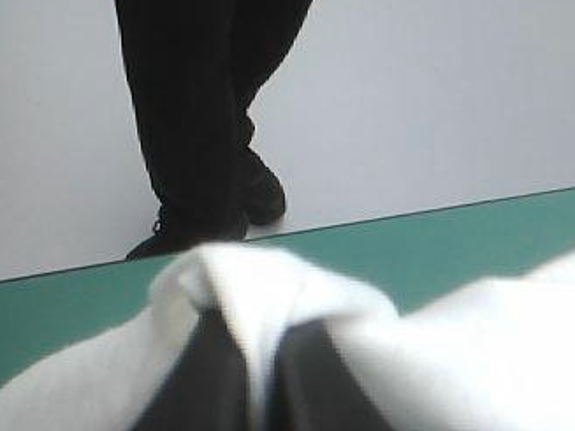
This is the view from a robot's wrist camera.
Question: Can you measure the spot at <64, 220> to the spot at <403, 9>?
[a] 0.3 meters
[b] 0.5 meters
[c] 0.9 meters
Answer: [c]

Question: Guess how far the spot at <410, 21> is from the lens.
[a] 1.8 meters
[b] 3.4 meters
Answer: [a]

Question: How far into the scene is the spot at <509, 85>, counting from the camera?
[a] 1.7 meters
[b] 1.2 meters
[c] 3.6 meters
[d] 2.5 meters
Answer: [a]

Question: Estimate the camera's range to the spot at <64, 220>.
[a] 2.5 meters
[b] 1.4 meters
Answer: [b]

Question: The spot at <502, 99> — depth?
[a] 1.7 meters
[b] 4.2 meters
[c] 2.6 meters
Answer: [a]

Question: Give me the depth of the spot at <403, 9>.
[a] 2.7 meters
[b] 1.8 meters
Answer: [b]

